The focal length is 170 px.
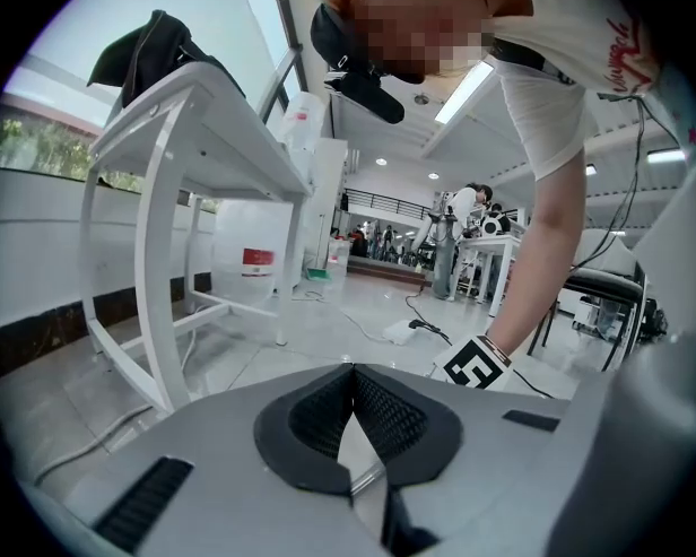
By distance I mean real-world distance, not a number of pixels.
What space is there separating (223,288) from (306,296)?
1.580ft

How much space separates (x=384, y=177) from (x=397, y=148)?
44.96 inches

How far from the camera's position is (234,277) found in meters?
0.550

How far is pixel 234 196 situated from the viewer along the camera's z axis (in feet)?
1.264

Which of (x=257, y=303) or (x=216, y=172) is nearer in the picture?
(x=216, y=172)

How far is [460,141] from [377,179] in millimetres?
2443

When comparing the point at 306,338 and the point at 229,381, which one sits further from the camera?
the point at 306,338

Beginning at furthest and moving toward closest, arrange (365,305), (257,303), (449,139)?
(449,139) → (365,305) → (257,303)

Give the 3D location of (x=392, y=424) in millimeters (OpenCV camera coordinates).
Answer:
(23, 74, 69)

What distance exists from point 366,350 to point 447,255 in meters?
1.619

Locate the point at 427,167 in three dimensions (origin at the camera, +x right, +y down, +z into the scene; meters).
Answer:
(2.038, -2.853, 3.673)

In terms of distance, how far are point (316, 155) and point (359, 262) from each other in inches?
69.59

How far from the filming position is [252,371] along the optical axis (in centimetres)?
30.9

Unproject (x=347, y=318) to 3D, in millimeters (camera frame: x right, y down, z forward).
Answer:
(-3, 181, 760)

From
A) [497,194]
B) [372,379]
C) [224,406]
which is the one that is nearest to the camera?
[224,406]

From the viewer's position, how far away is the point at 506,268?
1.040 meters

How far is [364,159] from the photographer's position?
4.061 metres

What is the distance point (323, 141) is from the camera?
2012 mm

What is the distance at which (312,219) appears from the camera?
2.019 meters

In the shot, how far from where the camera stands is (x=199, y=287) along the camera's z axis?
1.851 feet

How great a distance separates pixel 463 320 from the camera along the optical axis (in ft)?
3.355

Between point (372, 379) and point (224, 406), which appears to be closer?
point (224, 406)

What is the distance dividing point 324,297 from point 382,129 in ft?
12.371
